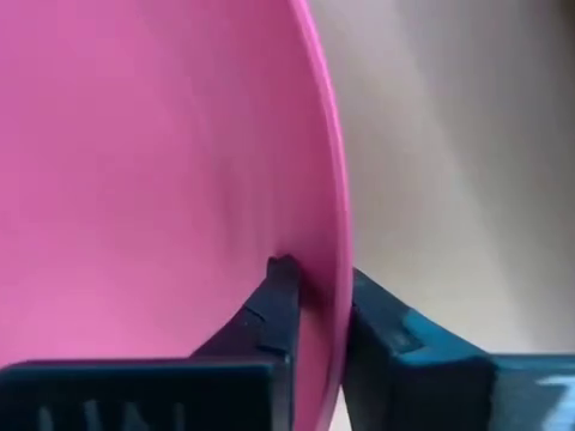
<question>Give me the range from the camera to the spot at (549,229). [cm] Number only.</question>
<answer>10.7</answer>
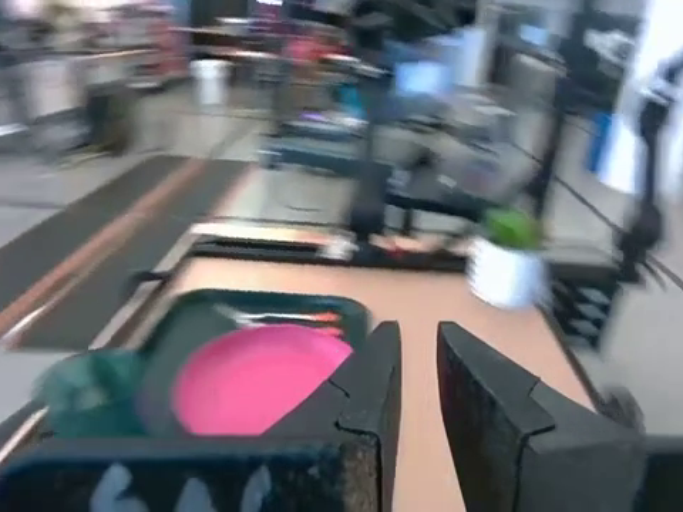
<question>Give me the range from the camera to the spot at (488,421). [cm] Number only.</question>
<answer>7.0</answer>
